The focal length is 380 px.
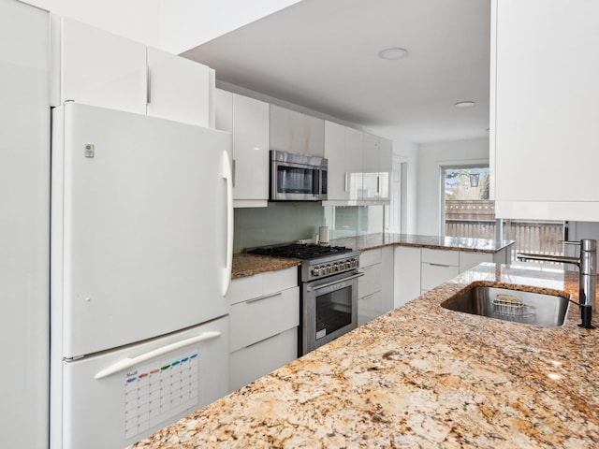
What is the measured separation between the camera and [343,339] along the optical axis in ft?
3.96

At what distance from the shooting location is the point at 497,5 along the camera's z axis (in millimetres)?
1011

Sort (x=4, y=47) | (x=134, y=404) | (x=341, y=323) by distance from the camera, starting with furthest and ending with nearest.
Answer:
(x=341, y=323), (x=134, y=404), (x=4, y=47)

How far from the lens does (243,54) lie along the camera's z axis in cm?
249

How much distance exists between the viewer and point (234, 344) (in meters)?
2.30

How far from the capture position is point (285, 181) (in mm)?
3021

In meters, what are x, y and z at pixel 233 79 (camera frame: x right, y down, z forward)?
(-0.53, -1.16, 3.01)

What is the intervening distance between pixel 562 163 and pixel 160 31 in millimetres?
2572

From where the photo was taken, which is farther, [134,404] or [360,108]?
[360,108]

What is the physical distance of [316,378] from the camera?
0.93 m

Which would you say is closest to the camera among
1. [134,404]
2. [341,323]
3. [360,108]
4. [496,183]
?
[496,183]

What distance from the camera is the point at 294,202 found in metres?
3.75

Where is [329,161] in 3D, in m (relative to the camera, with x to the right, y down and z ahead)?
(0.29, -0.60, 3.59)

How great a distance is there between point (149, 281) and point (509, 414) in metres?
1.41

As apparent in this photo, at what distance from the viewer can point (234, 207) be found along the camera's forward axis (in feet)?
9.29

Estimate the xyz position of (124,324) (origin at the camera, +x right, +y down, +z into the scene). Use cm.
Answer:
(-73, 42, 158)

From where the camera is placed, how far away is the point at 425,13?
6.34 feet

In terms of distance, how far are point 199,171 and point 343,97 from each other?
215cm

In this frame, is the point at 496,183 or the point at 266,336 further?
the point at 266,336

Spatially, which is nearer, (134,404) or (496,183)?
(496,183)

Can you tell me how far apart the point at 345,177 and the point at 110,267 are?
2.68 m

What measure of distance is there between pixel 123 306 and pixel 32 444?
0.60 m

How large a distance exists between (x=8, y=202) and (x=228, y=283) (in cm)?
101
